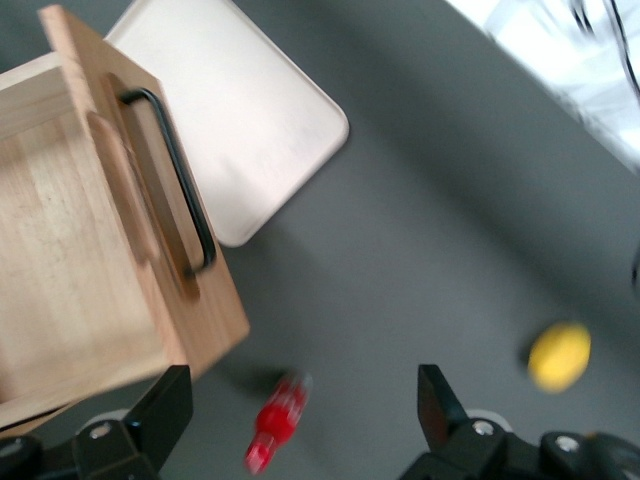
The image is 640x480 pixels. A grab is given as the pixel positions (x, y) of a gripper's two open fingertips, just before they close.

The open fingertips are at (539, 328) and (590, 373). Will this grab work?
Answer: Yes

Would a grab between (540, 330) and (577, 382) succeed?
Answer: Yes

